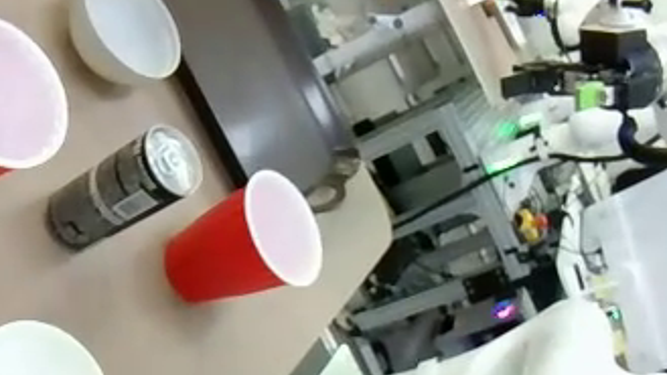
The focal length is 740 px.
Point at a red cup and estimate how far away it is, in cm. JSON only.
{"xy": [256, 244], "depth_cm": 54.2}
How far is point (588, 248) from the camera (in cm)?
231.8
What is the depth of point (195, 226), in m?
0.605
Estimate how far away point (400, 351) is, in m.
2.895
